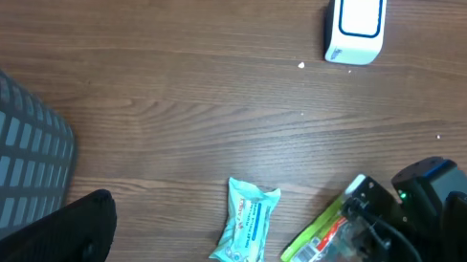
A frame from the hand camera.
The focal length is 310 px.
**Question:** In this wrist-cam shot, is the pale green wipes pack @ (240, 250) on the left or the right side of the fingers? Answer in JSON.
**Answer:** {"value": "left"}

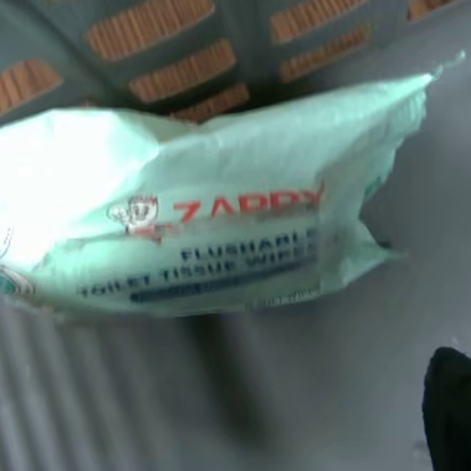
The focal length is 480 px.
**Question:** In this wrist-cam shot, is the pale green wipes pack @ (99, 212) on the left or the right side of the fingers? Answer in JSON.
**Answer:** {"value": "left"}

